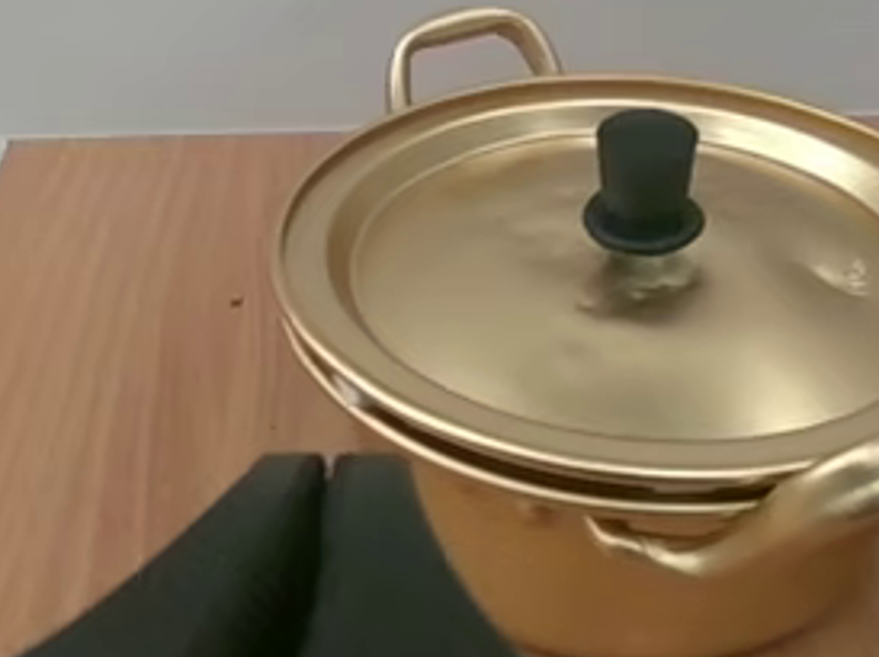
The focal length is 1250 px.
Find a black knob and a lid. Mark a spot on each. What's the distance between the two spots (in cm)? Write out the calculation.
Black knob: pixel (643, 213), depth: about 27.7 cm
Lid: pixel (662, 283), depth: about 27.0 cm
Offset across the image: about 1.6 cm
Depth offset = 27.7 - 27.0 = 0.7 cm
Total distance = sqrt(offset across the image^2 + depth offset^2) = sqrt(1.6^2 + 0.7^2) = 1.7 cm
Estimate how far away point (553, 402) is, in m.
0.242
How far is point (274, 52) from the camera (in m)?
0.480
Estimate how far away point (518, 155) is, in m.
0.333
